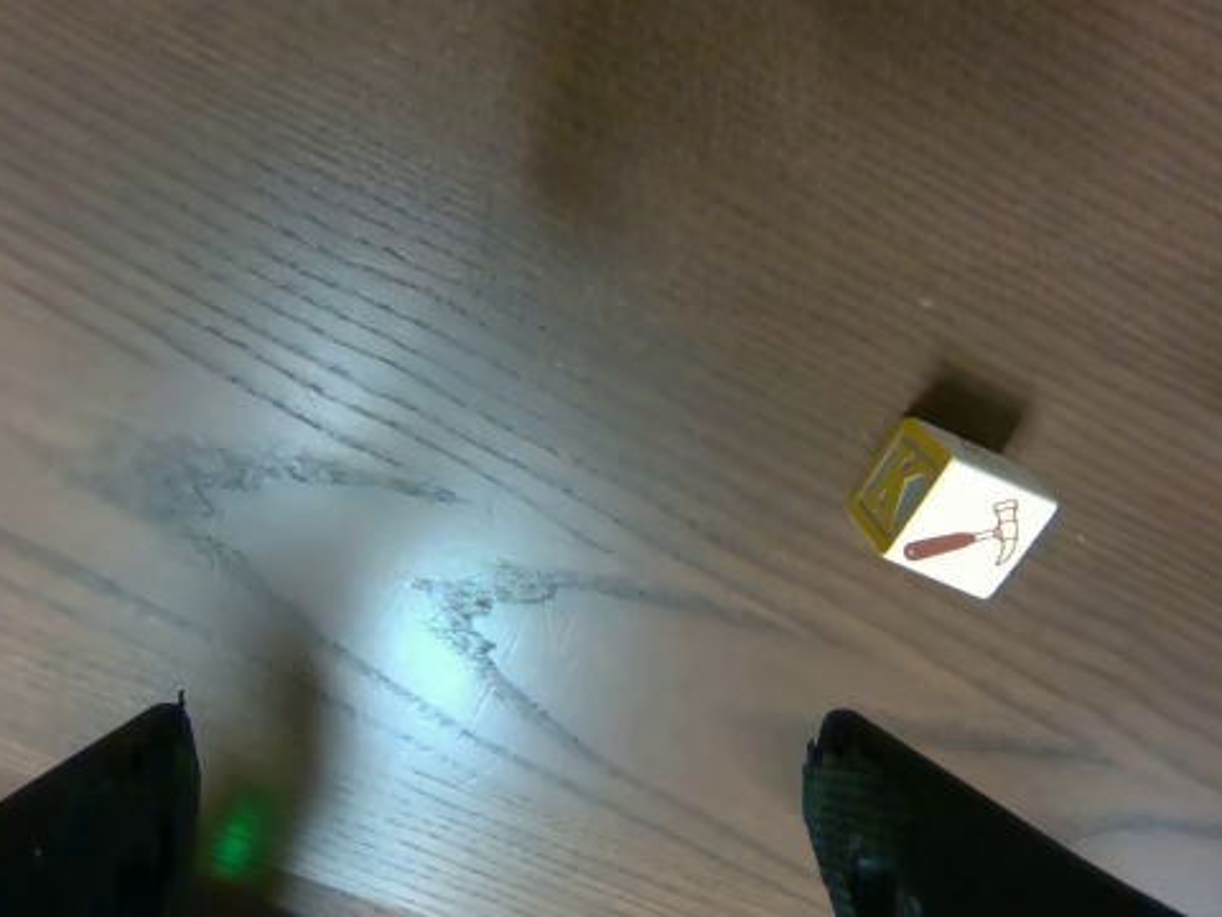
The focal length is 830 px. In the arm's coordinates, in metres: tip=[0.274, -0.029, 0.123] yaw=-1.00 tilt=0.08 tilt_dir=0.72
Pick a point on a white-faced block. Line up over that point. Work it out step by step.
White-faced block: at (950, 508)
Spot straight below the gripper: (508, 402)
Gap right in the picture ≈ 0.106 m
Gap up in the picture ≈ -0.015 m
Picture right, in the arm's axes = (cos(yaw), sin(yaw)) = (cos(-1.00), sin(-1.00)) = (0.540, -0.841)
Picture up, in the arm's axes = (-sin(yaw), cos(yaw)) = (0.841, 0.540)
Move = gap right · picture right + gap up · picture up = 0.106 · (0.540, -0.841) + (-0.015) · (0.841, 0.540) = (0.045, -0.097) m
Goal = tip + move = (0.274, -0.029) + (0.045, -0.097) = (0.319, -0.126) m
Distance to move = √(0.045² + (-0.097)²) = 0.107 m
Lined up to begin with (within 0.02 m)? 0.107 ≥ 0.02, so no
